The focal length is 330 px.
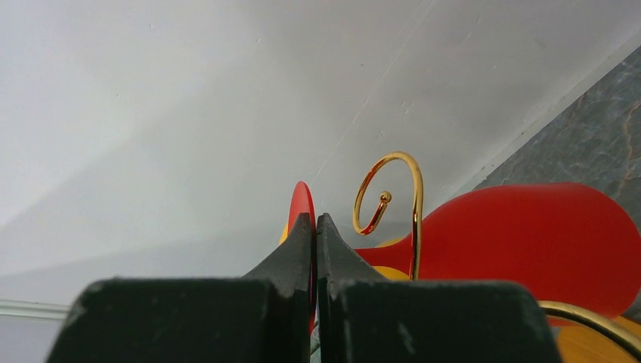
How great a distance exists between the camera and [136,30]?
35.8cm

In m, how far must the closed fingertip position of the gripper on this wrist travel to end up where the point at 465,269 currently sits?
0.075

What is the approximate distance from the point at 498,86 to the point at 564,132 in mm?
102

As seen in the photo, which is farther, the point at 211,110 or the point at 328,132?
the point at 328,132

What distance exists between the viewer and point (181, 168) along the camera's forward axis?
0.510m

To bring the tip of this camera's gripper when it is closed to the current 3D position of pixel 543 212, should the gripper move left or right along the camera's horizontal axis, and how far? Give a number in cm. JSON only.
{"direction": "right", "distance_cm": 11.3}

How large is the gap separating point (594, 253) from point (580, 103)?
358mm

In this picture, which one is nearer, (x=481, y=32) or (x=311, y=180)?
(x=481, y=32)

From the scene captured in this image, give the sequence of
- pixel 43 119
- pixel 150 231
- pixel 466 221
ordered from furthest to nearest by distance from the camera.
1. pixel 150 231
2. pixel 43 119
3. pixel 466 221

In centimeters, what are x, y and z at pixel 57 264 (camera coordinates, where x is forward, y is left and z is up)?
(68.4, 55.4, -17.3)

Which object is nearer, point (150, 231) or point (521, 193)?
point (521, 193)

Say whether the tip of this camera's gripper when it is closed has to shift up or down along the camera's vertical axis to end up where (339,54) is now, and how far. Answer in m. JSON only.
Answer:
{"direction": "up", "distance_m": 0.171}

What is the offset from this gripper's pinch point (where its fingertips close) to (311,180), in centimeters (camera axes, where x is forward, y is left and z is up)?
(39.8, 1.0, 2.1)

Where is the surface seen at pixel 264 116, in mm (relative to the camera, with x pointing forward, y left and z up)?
(451, 74, 91)

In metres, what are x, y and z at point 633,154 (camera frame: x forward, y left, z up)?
(0.350, -0.339, 0.030)

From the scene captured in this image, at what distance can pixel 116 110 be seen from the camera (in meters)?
0.428

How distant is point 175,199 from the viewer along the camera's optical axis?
22.10 inches

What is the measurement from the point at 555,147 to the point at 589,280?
34.6 centimetres

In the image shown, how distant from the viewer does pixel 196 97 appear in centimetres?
42.1

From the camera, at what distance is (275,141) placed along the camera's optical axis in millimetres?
482

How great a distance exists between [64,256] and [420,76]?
755 mm

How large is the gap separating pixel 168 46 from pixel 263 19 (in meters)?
0.114

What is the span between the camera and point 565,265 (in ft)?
0.493

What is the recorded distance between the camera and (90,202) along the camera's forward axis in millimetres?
555

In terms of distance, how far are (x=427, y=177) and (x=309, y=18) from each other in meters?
0.326

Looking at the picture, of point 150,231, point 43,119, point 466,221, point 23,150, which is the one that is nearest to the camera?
point 466,221

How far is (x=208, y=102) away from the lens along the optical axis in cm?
42.8
